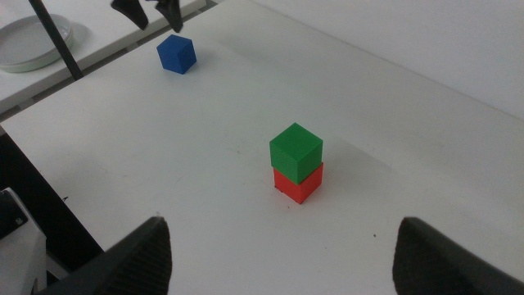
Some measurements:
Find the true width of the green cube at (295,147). 69 mm
